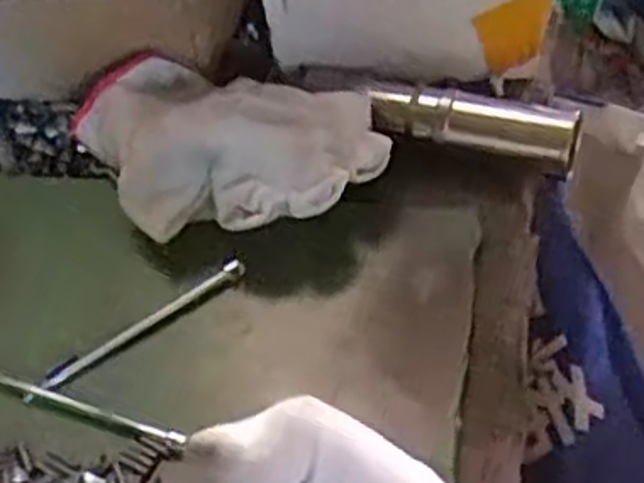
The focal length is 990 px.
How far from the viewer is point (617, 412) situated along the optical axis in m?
0.580

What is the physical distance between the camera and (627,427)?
1.896 feet

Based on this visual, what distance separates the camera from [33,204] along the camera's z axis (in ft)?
1.382

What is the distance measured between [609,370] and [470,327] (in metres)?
0.248

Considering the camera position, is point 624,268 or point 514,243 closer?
point 514,243

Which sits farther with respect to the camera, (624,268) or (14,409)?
(624,268)

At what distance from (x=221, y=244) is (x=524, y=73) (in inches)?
6.47

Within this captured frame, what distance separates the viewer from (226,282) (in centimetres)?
38.8

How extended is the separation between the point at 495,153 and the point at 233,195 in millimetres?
110

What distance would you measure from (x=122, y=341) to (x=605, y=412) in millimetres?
325

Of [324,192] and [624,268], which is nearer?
[324,192]

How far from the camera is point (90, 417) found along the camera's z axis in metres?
0.360

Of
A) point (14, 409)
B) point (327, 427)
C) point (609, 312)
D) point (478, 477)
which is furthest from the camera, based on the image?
point (609, 312)

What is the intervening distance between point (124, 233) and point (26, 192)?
49mm

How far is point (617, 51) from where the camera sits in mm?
929

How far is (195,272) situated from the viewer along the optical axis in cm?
39.4

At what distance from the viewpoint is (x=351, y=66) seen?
0.447 m

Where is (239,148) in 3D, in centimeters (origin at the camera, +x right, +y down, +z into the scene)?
(-3.0, -3.5, 38.3)

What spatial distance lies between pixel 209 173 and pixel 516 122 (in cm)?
12.6

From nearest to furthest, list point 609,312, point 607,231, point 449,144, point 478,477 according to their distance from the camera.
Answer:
point 478,477 < point 449,144 < point 609,312 < point 607,231

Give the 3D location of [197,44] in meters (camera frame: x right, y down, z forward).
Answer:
(-0.052, -0.084, 0.434)

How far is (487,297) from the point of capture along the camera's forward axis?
1.224 feet

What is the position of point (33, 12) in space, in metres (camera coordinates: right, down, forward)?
(-0.118, -0.095, 0.430)
